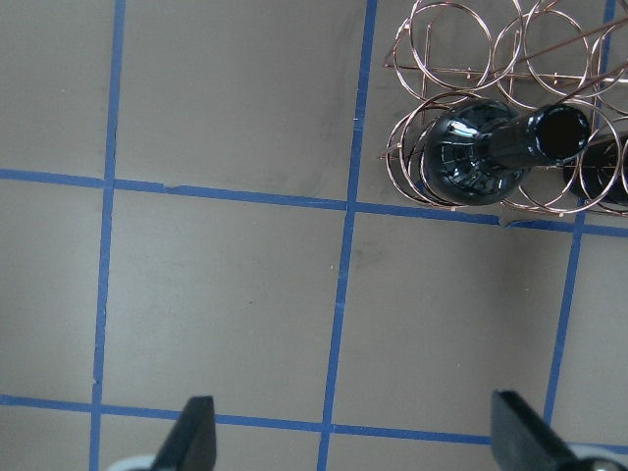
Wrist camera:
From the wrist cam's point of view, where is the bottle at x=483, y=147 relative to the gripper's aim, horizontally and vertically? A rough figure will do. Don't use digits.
Right by eighty-eight millimetres, up by one hundred one millimetres
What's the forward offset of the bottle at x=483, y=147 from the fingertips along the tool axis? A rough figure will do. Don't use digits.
One hundred twenty-one millimetres
